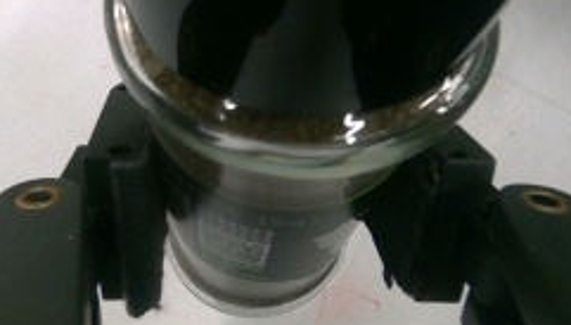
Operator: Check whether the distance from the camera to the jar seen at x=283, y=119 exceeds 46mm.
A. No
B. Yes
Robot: B.
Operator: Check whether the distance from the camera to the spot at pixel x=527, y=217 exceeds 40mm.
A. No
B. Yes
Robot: B.
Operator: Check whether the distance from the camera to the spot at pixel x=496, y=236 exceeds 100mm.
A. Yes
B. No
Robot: B.
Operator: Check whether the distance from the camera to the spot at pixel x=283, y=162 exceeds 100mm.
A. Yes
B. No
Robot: B.
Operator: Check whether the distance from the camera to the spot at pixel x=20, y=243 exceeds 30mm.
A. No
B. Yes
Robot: B.
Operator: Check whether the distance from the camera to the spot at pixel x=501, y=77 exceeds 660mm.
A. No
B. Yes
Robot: A.
